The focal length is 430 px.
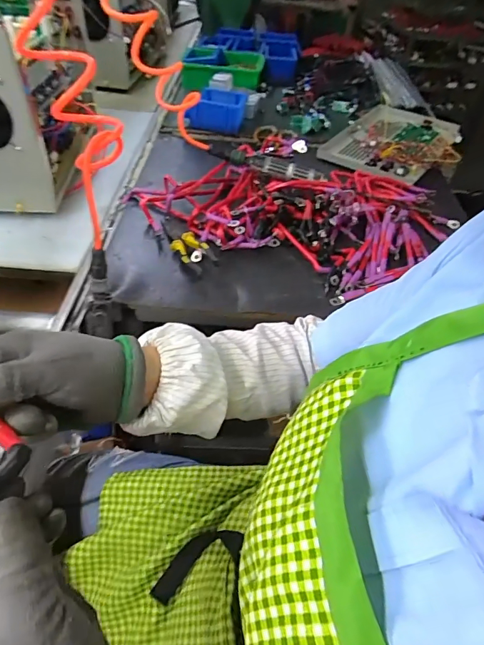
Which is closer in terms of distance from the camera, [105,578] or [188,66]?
[105,578]

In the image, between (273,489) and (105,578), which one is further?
(105,578)

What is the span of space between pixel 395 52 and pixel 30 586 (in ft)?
9.583

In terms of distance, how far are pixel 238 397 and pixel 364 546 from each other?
0.180 metres

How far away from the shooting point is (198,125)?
1.057 metres

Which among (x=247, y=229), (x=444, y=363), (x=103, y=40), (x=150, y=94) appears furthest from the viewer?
(x=150, y=94)

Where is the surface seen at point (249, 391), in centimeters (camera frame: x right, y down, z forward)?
(0.7, 6.4, 39.9)

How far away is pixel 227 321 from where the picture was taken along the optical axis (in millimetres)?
670

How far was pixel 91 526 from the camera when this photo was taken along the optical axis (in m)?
0.567

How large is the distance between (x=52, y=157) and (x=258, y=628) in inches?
35.63

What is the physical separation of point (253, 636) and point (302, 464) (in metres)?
0.101

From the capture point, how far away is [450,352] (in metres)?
0.257

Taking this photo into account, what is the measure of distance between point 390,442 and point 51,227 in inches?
29.10

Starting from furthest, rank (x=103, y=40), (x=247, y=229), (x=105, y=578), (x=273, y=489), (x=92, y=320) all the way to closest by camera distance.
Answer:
(x=103, y=40) → (x=247, y=229) → (x=92, y=320) → (x=105, y=578) → (x=273, y=489)

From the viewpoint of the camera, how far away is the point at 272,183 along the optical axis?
0.820 m

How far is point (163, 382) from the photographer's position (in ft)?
1.121

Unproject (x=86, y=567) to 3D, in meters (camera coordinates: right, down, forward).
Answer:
(-0.193, 0.304, 0.534)

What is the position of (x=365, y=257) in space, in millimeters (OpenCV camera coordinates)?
(213, -112, 746)

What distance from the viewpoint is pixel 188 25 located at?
1.905 m

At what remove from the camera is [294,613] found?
0.228 metres

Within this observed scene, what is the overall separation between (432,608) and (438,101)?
2839 mm

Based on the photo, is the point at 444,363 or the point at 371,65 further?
the point at 371,65

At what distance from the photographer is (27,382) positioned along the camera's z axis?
27.6 cm
